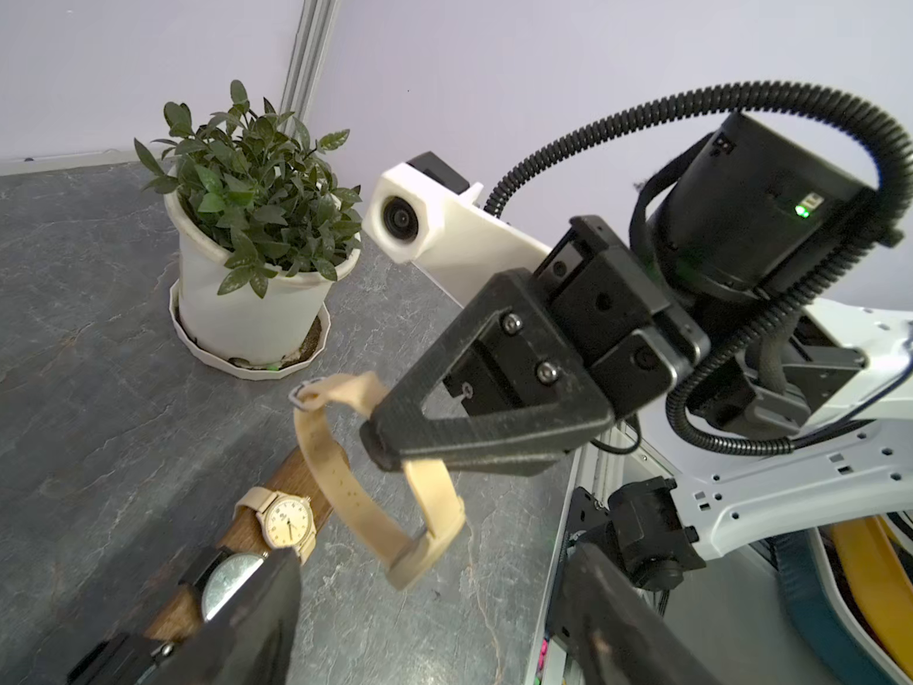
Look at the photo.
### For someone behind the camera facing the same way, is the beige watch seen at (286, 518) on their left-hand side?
Yes

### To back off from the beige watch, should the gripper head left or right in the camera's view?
Right

